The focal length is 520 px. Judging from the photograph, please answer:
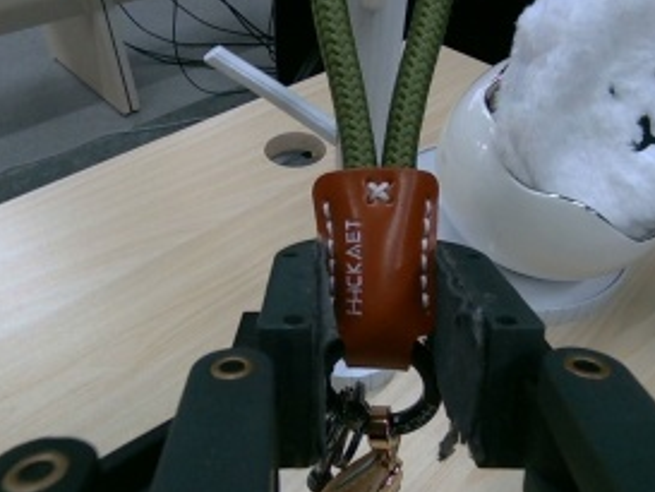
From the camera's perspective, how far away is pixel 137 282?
0.32m

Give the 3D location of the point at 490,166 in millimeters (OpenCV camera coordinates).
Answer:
(80, -39, 255)

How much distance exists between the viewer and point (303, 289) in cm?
8.2

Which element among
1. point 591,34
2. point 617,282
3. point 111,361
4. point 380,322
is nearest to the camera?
point 380,322

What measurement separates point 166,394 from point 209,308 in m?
0.06

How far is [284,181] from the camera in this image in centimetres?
39.4

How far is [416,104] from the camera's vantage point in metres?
0.10

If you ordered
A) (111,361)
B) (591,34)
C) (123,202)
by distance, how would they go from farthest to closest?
1. (123,202)
2. (111,361)
3. (591,34)

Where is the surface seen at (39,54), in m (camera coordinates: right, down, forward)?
(-1.095, -0.730, 1.989)

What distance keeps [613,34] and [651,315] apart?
0.17 m

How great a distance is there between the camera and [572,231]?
24.6cm

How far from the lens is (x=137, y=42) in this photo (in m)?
2.02

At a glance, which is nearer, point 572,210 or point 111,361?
point 572,210

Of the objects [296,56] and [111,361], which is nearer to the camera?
[111,361]

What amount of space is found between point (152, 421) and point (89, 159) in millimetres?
1454

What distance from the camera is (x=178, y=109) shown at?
1719 millimetres

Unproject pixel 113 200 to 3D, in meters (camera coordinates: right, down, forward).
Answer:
(-0.152, -0.032, 0.373)

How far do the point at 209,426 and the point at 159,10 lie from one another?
2484 mm

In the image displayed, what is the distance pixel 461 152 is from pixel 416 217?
19.3 centimetres

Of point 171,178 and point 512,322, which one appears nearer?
point 512,322

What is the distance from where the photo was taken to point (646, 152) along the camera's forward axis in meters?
0.25

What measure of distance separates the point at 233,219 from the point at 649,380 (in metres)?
0.27

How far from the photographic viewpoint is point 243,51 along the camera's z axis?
6.434 feet
